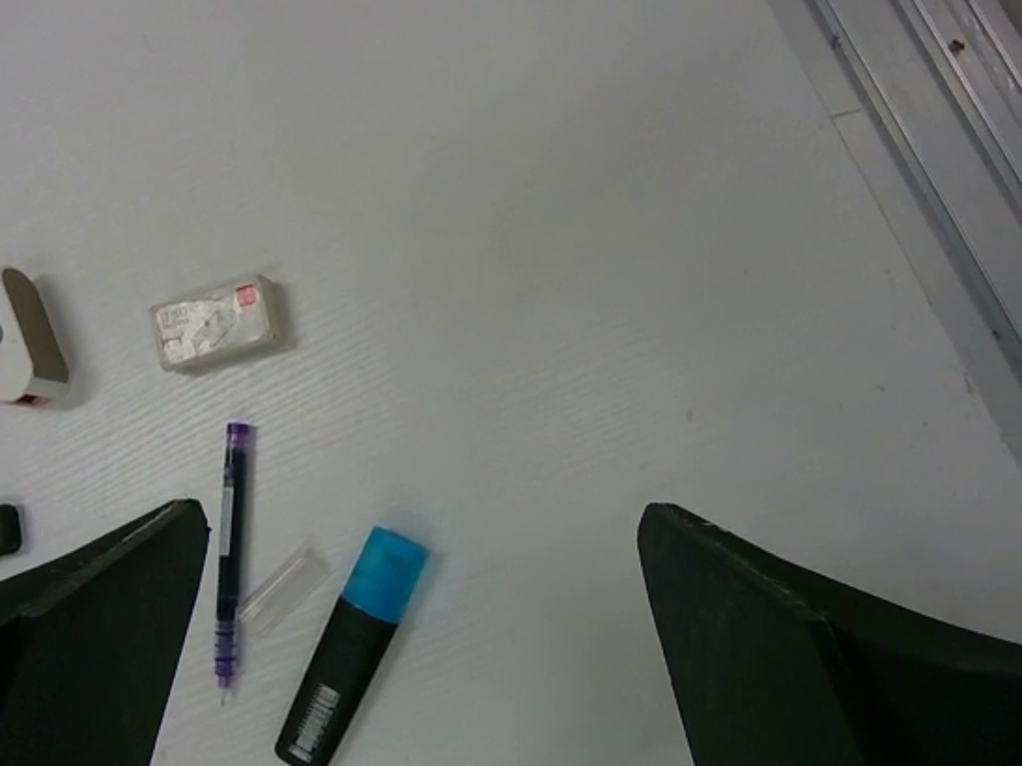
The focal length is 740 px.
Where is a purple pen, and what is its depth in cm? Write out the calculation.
Location: (228, 552)
Endpoints: (221, 688), (241, 423)
Size in pixels = sqrt((241 - 221)^2 + (688 - 423)^2) = 266 px
True size: about 11.5 cm
Depth = focal length * true size / size in pixels = 740 * 11.5 / 266 = 32.0 cm
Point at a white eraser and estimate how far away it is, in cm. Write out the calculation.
Location: (215, 324)
Endpoints: (157, 343), (273, 308)
Size in pixels = sqrt((273 - 157)^2 + (343 - 308)^2) = 121 px
True size: about 5.5 cm
Depth = focal length * true size / size in pixels = 740 * 5.5 / 121 = 33.6 cm
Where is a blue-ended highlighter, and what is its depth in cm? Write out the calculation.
Location: (346, 652)
Endpoints: (321, 638), (378, 666)
Size in pixels = sqrt((378 - 321)^2 + (666 - 638)^2) = 64 px
True size: about 2.6 cm
Depth = focal length * true size / size in pixels = 740 * 2.6 / 64 = 30.1 cm
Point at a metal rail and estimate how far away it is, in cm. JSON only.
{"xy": [929, 83], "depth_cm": 30.9}
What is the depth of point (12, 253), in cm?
36.0
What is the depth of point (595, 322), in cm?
30.6
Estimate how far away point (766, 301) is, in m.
0.29
